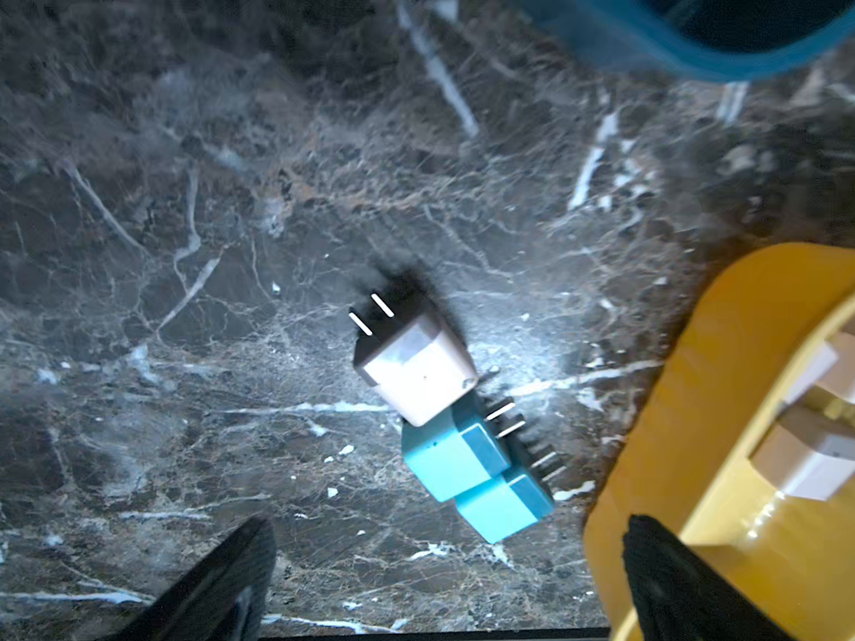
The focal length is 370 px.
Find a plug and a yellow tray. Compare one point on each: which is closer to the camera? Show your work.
Plug: pixel (410, 355), depth ~ 16.0 cm
Yellow tray: pixel (826, 563), depth ~ 22.6 cm
Compare the depths: 16.0 < 22.6
Closer to the camera: plug
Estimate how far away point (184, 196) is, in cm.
15.2
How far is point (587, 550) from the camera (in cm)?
24.4
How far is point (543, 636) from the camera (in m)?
0.305
